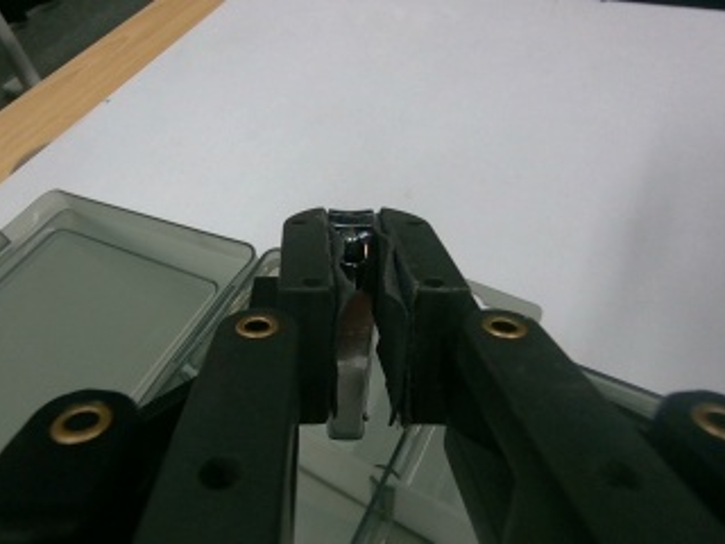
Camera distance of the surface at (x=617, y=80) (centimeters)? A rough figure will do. 28 cm
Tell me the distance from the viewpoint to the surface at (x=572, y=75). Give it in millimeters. 287 mm
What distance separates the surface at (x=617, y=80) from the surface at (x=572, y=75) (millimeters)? 23 mm
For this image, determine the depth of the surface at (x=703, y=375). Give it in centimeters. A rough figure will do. 18 cm
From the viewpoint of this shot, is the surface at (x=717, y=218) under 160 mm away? no
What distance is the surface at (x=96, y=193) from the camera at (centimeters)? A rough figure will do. 24 cm
